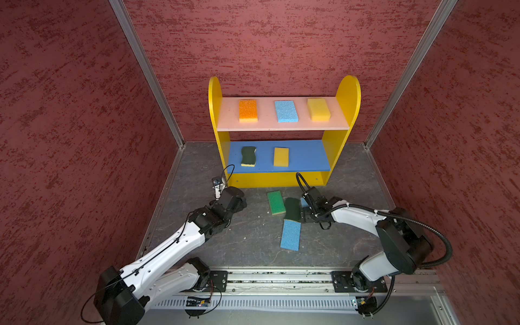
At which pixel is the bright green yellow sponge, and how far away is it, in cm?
(277, 205), 95.0 cm
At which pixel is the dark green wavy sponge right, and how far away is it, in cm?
(292, 205), 95.8 cm
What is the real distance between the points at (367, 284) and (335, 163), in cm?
46.6
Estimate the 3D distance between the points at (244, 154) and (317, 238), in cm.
51.1
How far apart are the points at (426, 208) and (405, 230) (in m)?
0.44
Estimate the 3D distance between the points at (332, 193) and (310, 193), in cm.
32.2
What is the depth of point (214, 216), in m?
0.56
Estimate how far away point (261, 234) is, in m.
0.88
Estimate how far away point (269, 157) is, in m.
0.96
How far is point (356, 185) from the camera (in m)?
1.05
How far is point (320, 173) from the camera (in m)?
1.08
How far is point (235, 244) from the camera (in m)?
0.85
